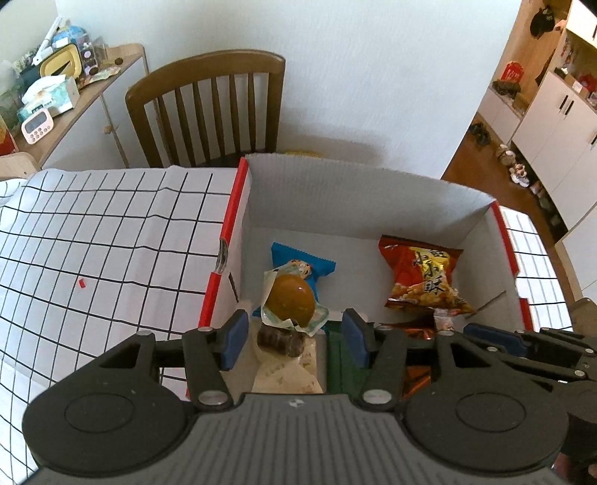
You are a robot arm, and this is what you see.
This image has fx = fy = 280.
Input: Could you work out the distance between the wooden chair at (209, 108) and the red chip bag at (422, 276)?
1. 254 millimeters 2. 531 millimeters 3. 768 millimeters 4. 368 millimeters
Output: 3
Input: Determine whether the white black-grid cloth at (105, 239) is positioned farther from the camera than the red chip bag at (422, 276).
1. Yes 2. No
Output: 1
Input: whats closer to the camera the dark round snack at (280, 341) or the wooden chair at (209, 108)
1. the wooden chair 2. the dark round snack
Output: 2
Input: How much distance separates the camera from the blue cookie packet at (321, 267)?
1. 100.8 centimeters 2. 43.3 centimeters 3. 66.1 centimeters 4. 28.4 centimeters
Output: 4
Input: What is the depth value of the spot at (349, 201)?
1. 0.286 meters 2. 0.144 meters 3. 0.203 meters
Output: 1
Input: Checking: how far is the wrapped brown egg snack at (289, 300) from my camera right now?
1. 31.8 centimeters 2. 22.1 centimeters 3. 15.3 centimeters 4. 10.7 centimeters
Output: 2
